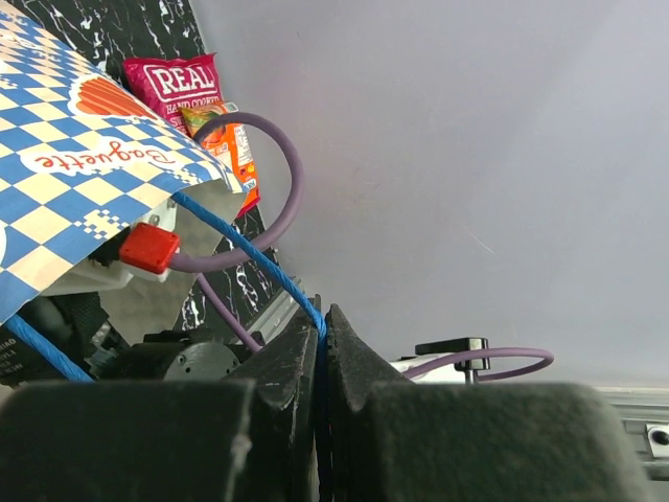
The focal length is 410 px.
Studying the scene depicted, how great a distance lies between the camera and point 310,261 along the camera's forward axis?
859mm

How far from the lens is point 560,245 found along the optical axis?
0.671 m

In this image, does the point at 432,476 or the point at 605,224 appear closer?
the point at 432,476

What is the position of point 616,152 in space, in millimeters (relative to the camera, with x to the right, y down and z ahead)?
(418, -147, 584)

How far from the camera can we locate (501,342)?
2.594ft

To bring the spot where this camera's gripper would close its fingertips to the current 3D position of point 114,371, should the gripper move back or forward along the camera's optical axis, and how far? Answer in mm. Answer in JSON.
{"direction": "forward", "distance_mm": 62}

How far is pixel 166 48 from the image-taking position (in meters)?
0.605

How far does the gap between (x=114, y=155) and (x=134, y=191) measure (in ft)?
0.080

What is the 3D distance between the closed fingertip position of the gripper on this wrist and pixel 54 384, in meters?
0.117

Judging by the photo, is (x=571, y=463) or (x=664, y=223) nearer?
(x=571, y=463)

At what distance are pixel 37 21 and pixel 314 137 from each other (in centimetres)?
42.0

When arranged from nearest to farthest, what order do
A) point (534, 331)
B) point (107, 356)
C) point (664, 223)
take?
point (107, 356)
point (664, 223)
point (534, 331)

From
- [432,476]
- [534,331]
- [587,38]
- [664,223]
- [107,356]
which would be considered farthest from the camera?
[534,331]

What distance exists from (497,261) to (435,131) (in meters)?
0.254

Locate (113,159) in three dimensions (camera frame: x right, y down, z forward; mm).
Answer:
(-91, -40, 173)

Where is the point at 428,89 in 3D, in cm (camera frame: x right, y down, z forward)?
(15.8, -25.7, 63.7)

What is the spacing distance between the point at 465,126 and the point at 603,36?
20.1 centimetres

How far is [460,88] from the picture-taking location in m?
0.621

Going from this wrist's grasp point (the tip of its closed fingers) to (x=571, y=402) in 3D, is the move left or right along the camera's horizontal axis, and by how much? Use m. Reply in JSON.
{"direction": "right", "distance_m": 0.022}

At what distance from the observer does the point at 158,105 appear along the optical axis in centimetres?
52.6

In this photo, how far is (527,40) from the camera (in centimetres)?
56.4

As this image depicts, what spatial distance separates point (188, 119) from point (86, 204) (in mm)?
450

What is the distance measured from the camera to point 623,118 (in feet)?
1.850

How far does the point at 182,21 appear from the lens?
2.104 ft

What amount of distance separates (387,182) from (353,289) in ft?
0.796

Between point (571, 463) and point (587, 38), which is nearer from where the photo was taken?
point (571, 463)

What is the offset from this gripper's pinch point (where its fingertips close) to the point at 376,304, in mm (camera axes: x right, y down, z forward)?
(105, 87, 703)
